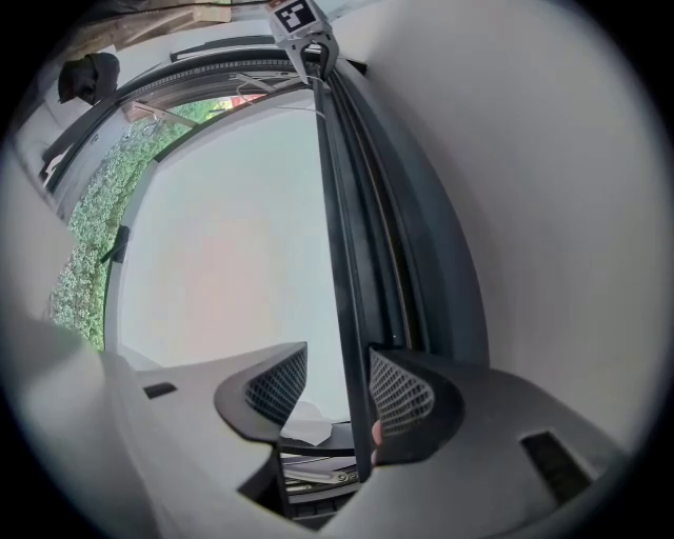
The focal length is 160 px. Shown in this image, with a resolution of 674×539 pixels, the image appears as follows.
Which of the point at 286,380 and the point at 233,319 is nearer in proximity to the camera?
the point at 286,380

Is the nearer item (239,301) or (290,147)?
(239,301)

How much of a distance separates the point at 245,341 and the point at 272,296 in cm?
7.9

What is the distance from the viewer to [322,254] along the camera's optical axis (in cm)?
22.7

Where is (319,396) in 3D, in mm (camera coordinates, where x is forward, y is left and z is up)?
(175, 23, -173)

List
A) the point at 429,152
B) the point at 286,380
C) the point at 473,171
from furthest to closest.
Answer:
the point at 429,152 > the point at 473,171 > the point at 286,380

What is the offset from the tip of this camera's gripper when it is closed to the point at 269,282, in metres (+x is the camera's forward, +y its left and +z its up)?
(0.115, 0.093, 0.028)

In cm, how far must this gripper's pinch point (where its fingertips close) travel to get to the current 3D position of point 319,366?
11.4

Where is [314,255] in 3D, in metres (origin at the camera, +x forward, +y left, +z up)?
(0.228, 0.033, 0.015)

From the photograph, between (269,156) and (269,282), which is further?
(269,156)

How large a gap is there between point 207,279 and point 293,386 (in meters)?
0.248

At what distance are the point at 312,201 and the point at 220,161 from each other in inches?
12.11

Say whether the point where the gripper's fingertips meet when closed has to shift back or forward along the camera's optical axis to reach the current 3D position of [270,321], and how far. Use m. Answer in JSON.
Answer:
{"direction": "forward", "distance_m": 0.100}

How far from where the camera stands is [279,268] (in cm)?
22.5

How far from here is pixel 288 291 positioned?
21.6cm

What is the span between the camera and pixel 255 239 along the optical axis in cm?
24.1

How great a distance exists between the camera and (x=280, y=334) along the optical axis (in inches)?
7.90

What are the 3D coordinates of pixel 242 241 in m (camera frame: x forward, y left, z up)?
(0.242, 0.158, 0.040)

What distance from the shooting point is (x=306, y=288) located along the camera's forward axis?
0.707 ft

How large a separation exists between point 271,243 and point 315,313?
0.127 m

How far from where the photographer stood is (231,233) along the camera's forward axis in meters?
0.248

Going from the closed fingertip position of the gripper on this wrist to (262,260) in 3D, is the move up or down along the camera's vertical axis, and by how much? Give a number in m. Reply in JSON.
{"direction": "up", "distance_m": 0.061}

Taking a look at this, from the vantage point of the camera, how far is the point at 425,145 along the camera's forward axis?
0.205 m

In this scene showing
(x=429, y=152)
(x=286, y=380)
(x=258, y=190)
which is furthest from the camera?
(x=258, y=190)

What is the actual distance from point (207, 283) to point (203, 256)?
55 mm

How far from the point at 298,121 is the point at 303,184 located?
0.802ft

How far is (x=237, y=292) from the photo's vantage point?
220 millimetres
